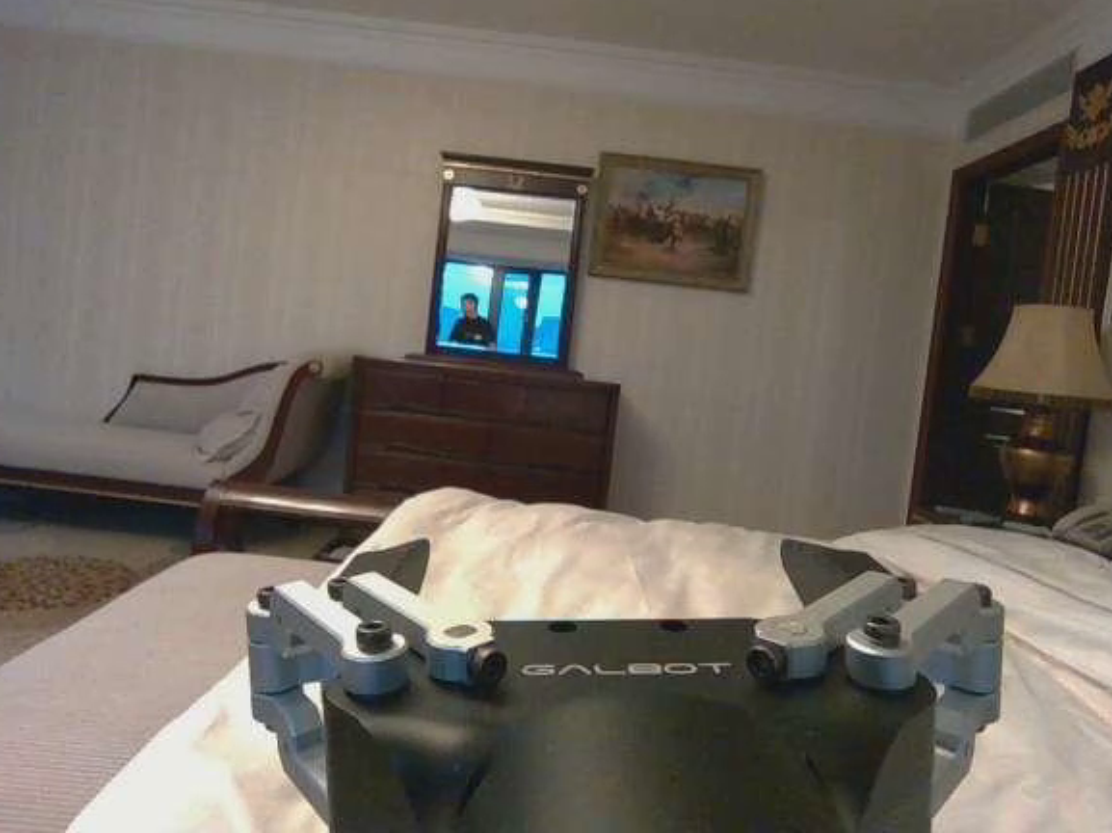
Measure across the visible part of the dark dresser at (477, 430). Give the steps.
True size ≈ 112.0 cm
Edge pixels: (353, 423), (612, 439)
Size in pixels = √((612 - 353)² + (439 - 423)²) = 259 px
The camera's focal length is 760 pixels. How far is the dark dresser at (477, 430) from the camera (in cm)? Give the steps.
Depth = focal length × true size / size in pixels = 760 × 112.0 / 259 = 328.6 cm
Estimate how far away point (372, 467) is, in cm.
328.6
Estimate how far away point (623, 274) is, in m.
3.767
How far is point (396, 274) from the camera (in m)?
3.743
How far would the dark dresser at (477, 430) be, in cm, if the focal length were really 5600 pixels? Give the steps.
Depth = focal length × true size / size in pixels = 5600 × 112.0 / 259 = 2421.6 cm
